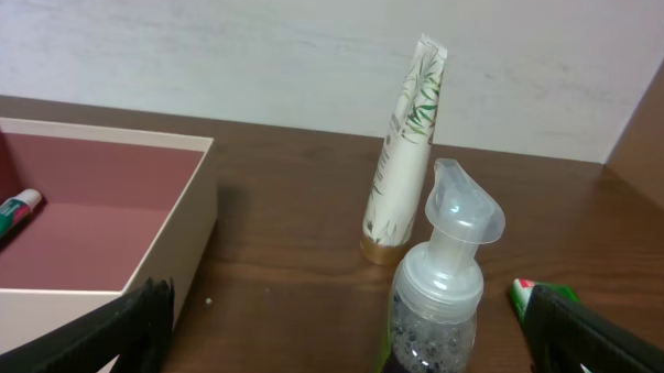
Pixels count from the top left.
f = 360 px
With a depth crop keeping only points farther than some threshold, which of the bottle at x=437, y=281 or the white leaf-printed tube could be kept while the other is removed? Answer: the white leaf-printed tube
Suppose a haze effect is added that grows stronger toward the bottom of the picture; which of the white leaf-printed tube or the bottle at x=437, y=281 looks hazier? Answer: the bottle
If the lens is focused on the bottle at x=437, y=281, should I tell the photographer to turn the focus farther or nearer to sharpen the white leaf-printed tube? Answer: farther
